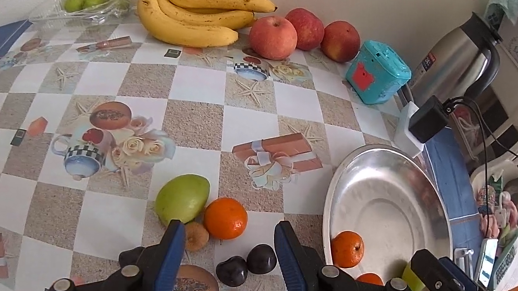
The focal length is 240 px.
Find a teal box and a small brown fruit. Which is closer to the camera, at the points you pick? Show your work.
Teal box: at (378, 78), depth: about 29.0 cm
Small brown fruit: at (196, 237), depth: about 18.6 cm
Depths: 18.6 < 29.0
Closer: small brown fruit
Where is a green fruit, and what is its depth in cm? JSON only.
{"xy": [183, 198], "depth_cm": 18.6}
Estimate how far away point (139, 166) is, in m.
0.228
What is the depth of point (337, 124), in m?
0.297
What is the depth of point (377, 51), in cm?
27.8
